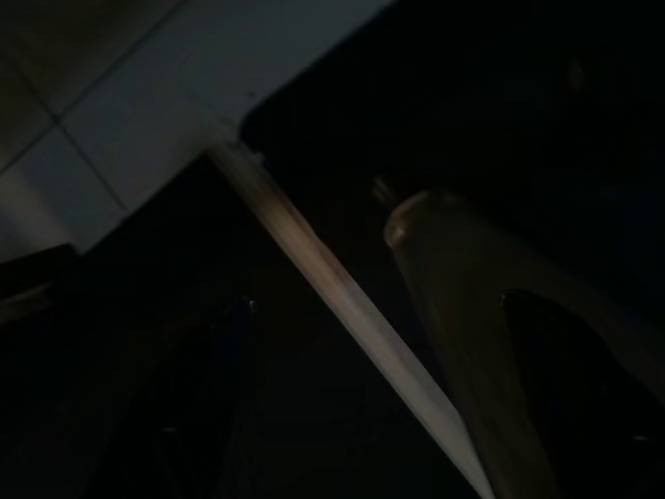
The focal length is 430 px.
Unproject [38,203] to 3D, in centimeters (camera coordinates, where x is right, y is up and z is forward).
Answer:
(-50.4, 7.4, 70.9)

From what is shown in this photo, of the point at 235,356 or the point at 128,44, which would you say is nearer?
the point at 235,356

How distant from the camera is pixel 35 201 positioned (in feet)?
2.324

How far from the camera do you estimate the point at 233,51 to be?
609 mm

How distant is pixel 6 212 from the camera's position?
0.720 m

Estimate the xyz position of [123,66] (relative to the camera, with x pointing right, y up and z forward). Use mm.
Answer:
(-323, 273, 635)

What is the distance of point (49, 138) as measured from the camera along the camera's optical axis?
2.225ft

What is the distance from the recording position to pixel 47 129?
0.674 metres

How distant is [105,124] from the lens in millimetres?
661

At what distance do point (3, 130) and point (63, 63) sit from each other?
0.518 feet

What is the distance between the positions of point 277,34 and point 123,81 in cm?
25.1

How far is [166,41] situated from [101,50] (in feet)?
0.349

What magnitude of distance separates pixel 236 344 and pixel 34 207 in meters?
0.789

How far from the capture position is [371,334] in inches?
27.48

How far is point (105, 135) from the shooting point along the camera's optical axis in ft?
2.181

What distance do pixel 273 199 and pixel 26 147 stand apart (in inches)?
16.56

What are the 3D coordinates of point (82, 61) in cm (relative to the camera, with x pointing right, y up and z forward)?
(-38.9, 28.2, 64.1)

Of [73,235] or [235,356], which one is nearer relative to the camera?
[235,356]

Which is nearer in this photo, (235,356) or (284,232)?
(235,356)

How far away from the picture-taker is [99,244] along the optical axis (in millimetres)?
714

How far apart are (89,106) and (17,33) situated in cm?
14.7
